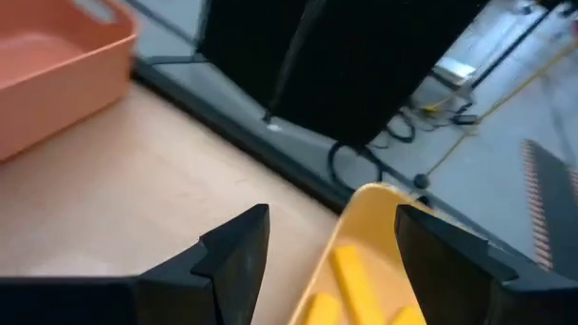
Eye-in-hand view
The yellow block near (349, 274) is the target; the vertical direction the orange bin near (67, 41) needs to travel in the image is down.
Decreasing the gripper's distance from the yellow block near (349, 274) requires a lateral move to the right.
Decreasing the gripper's distance from the orange bin near (67, 41) requires a lateral move to the left.
